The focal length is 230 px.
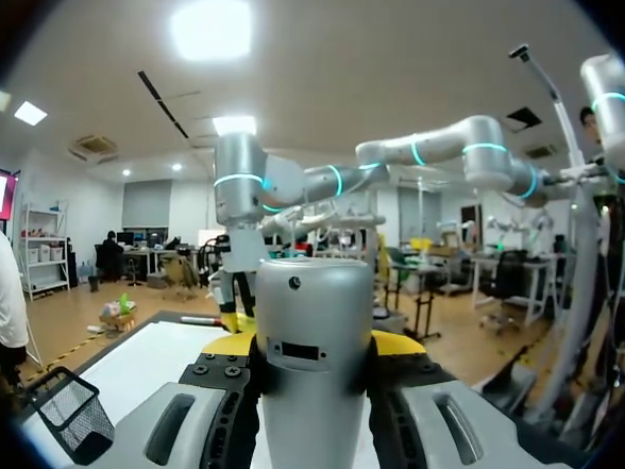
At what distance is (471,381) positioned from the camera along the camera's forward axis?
3.372ft

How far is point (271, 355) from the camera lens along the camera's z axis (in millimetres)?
76

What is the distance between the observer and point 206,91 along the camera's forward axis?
197.5 cm

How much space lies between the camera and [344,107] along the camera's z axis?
2.524 metres

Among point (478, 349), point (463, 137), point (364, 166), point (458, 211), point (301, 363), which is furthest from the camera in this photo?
point (458, 211)

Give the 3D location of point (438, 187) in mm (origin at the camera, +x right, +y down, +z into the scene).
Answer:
(2910, -1094, 4566)

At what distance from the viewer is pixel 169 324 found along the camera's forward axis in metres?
0.486

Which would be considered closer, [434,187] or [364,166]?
[364,166]

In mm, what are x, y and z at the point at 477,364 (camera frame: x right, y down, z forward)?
(1314, 1039, 1210)

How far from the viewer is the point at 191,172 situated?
4.465 meters

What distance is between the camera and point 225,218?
392 mm

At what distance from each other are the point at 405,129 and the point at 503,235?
2.174 m

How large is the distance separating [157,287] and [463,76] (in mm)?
5764

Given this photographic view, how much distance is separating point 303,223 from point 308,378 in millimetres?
1494

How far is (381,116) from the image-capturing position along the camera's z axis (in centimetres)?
265.5

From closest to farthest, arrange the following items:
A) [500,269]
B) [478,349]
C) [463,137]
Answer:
[463,137] < [478,349] < [500,269]

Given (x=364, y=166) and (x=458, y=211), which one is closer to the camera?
(x=364, y=166)

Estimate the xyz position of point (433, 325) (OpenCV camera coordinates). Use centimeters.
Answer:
(138.1, 105.2, 217.0)

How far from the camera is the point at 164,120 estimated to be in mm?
2337

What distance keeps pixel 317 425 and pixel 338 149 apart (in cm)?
413.4

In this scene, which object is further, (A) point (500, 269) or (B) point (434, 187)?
(B) point (434, 187)

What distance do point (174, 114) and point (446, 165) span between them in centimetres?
496.0

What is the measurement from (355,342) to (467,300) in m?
3.916
